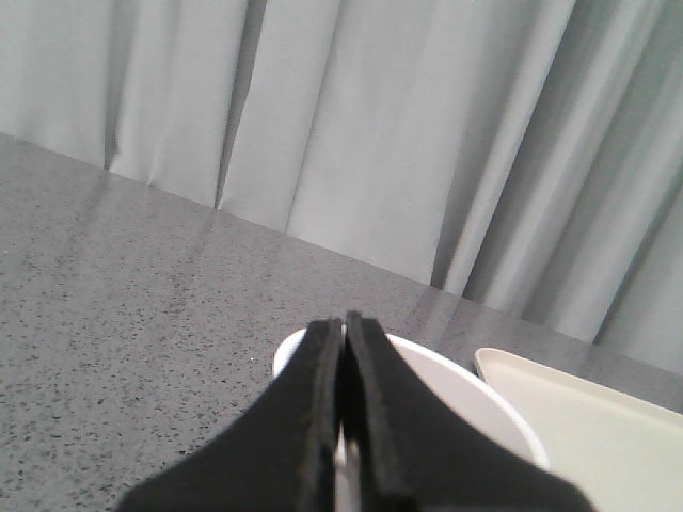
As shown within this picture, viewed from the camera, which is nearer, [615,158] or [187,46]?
[187,46]

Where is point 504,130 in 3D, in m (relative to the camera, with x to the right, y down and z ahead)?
(0.186, -0.117, 0.603)

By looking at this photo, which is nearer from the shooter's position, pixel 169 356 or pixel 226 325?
pixel 169 356

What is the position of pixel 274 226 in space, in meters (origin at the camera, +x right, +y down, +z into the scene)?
(-0.083, -0.007, 0.641)

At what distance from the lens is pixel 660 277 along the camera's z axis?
659 mm

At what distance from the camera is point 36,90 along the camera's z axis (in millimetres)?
621

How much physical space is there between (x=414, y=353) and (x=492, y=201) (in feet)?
1.447

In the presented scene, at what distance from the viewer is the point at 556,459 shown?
0.345 m

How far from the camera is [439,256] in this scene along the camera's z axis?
0.655 m

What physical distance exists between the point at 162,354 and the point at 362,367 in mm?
246

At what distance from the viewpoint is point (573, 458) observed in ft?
1.162

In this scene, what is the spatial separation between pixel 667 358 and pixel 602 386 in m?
0.260

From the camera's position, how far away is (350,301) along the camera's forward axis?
49.6 centimetres

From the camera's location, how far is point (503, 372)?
45.2 centimetres

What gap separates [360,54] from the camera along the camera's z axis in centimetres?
60.7

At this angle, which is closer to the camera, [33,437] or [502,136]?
[33,437]

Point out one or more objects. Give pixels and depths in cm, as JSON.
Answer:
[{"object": "mug", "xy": [470, 399], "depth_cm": 20.6}]

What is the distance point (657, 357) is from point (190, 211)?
1.964 ft
